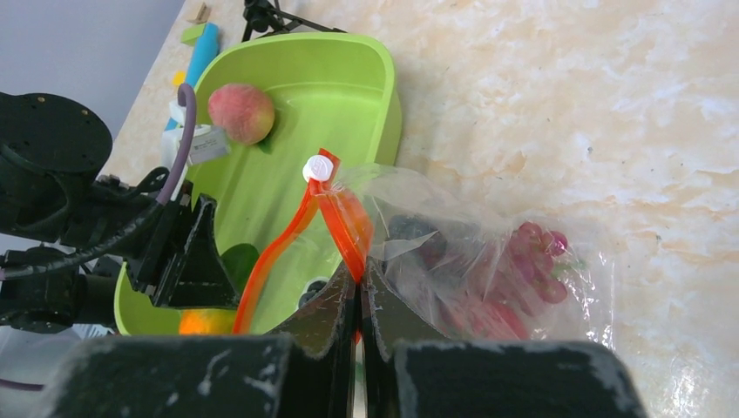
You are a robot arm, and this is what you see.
Q: I'm wondering how far the surface at (492, 145) is from the surface at (337, 273).
A: 26.7 cm
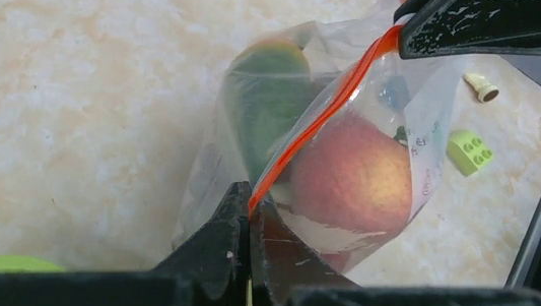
Q: I'm wondering how far the surface at (270, 279) is from the surface at (90, 61).
A: 40.6 cm
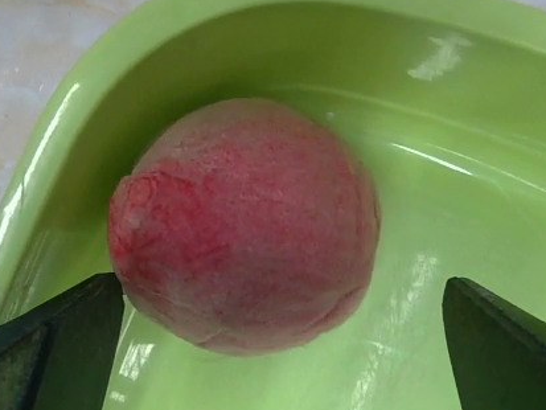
Q: I'm wondering how far the surface at (513, 144) is from the surface at (352, 196).
A: 7.9 cm
